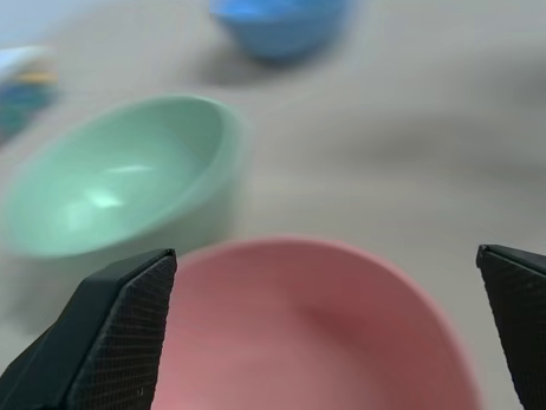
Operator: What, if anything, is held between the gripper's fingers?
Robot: The gripper doesn't appear to be holding anything, as its fingers are open wide.
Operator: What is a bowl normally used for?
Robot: A bowl is normally used for holding or serving food.
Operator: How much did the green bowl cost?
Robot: The photo doesn't show what the green bowl cost, so I can't tell.
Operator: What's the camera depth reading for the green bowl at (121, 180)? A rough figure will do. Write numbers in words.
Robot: Thirteen inches
